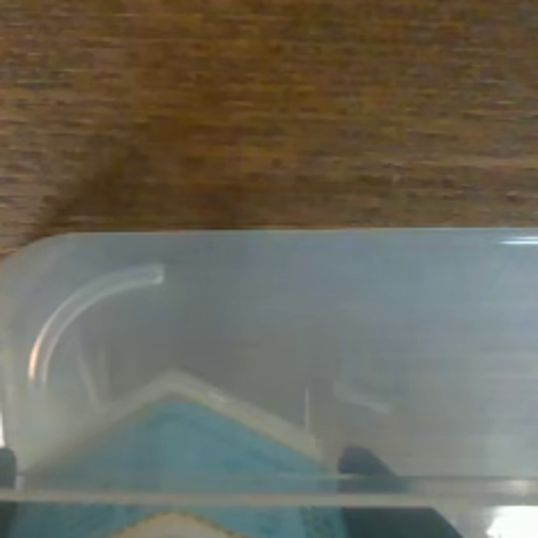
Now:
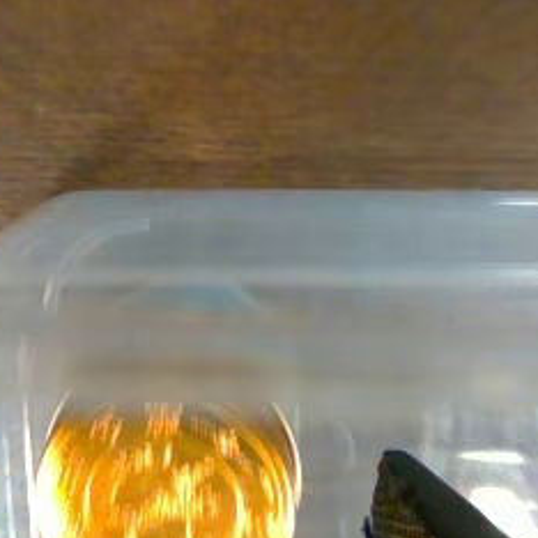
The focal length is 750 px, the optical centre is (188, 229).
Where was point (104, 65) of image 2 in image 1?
[62, 22]
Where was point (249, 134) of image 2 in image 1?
[267, 119]
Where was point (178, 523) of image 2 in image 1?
out of view
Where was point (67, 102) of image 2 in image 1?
[13, 75]
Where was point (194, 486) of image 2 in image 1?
out of view
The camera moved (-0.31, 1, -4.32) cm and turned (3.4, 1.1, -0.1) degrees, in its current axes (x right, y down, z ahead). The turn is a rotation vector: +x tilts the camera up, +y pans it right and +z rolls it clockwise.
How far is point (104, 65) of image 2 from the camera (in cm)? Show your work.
Match in image 1: (62, 22)
Lens distortion: small
Without the rotation = (62, 22) rotated by (-3.4, -1.1, 0.1) degrees = (49, 68)
Shift in x = 49 - 104 = -55 px
Pixels from centre = 49 - 188 = -139 px
Depth = (focal length × move right - pixels from centre × move ahead) / shift = (750 × (-0.31) - (-139) × (-4.32)) / (-55) = (-232.5 - 600.48) / (-55) = -832.98 / (-55) = 15.1 cm
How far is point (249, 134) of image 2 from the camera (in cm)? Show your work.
Match in image 1: (267, 119)
Lens distortion: small
Without the rotation = (267, 119) rotated by (-3.4, -1.1, 0.1) degrees = (252, 164)
Shift in y = 164 - 134 = 30 px
Pixels from centre = 164 - 229 = -65 px
Depth = (focal length × move down - pixels from centre × move ahead) / shift = (750 × 1 - (-65) × (-4.32)) / 30 = (750 - 280.8) / 30 = 469.2 / 30 = 15.6 cm
